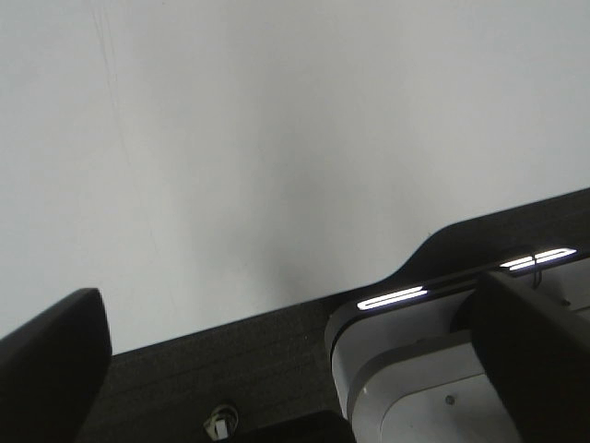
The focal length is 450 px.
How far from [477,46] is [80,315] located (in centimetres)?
27.5

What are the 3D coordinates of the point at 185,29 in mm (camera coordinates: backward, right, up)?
(-285, -67, 107)

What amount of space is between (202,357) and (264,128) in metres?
0.93

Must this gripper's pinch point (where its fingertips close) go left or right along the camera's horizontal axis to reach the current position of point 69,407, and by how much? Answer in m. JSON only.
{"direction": "left", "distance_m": 0.049}

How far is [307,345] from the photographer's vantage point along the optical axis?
1090mm

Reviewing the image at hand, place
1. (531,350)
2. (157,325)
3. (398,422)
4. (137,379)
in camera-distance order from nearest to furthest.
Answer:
(531,350) < (157,325) < (398,422) < (137,379)

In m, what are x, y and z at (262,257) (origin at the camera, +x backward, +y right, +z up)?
(-0.282, -0.019, -0.035)

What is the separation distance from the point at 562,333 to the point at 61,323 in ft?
0.33

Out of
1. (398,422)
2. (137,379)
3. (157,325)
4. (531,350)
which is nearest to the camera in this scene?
(531,350)

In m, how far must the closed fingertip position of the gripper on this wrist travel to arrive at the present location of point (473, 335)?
0.05

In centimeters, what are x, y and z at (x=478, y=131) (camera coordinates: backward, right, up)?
(-28.7, 11.6, 4.4)

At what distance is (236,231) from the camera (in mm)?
283

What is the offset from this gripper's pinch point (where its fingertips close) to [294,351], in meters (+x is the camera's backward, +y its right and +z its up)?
(-0.971, 0.003, -0.326)

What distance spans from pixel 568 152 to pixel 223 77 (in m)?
0.22

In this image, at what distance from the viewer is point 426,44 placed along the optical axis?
28.7 centimetres

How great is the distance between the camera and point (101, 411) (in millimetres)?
1089

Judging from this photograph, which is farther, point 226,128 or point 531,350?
point 226,128

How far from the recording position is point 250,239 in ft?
0.93

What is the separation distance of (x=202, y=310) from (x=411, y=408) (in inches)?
10.60

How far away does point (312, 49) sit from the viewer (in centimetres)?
28.6

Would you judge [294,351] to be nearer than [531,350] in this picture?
No

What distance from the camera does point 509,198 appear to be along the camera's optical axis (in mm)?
287

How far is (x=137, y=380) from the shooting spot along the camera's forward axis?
108.6 centimetres

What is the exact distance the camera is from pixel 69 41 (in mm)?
284

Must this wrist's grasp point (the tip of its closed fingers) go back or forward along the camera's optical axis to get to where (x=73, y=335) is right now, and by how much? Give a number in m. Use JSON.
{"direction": "back", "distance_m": 0.018}

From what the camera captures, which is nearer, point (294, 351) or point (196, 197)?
point (196, 197)

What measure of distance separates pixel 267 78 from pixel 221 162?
60 millimetres
